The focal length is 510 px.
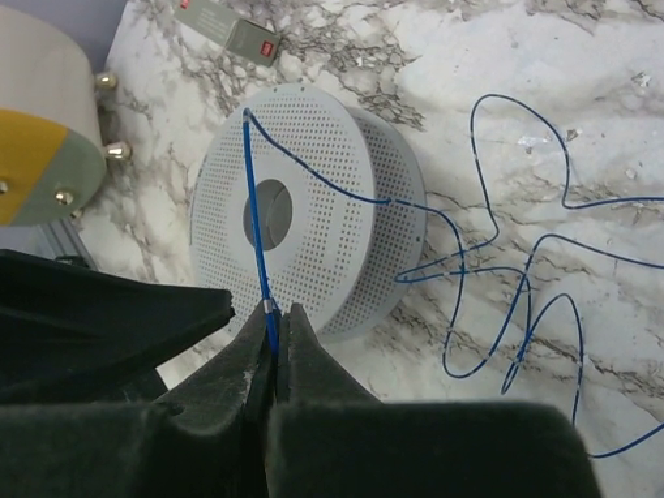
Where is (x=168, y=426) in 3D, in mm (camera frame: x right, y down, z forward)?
(-12, 14, 38)

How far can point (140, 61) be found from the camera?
667mm

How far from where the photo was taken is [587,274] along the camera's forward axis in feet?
0.995

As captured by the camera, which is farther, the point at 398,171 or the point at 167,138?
the point at 167,138

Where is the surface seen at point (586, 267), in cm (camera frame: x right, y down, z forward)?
(14.8, 1.1, 30.4)

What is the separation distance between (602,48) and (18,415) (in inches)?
13.92

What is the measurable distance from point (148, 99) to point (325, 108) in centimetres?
38.5

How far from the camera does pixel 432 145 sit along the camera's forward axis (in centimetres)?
37.6

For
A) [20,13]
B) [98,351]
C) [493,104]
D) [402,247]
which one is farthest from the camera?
[20,13]

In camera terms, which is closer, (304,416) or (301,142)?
(304,416)

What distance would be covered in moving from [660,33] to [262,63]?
12.76 inches

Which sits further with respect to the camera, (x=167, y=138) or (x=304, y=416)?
(x=167, y=138)

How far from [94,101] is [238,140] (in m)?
0.376

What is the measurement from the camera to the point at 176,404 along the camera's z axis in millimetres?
73

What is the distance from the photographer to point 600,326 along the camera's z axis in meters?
0.297

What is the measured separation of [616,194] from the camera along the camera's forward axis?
0.297 m

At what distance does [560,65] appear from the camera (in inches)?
12.69

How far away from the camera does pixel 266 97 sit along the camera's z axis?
0.396 metres

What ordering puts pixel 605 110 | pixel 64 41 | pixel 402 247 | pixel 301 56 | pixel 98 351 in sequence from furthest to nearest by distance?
pixel 64 41, pixel 301 56, pixel 402 247, pixel 605 110, pixel 98 351

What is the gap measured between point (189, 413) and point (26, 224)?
29.09 inches

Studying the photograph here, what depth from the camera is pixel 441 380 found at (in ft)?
1.169

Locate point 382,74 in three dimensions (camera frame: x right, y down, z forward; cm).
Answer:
(4.0, -13.9, 40.9)

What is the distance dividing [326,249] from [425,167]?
10.0 centimetres
